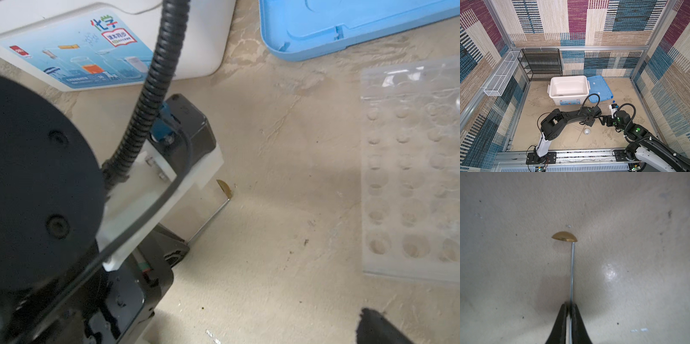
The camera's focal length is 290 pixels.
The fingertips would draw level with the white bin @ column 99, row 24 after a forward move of 22.3 centimetres.
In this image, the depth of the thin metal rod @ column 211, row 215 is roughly 26.4 centimetres.
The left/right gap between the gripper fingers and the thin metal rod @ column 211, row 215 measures 0.6 centimetres left.
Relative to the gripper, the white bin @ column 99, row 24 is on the left.
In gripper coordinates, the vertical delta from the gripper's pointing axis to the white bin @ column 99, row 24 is 7.7 centimetres up.
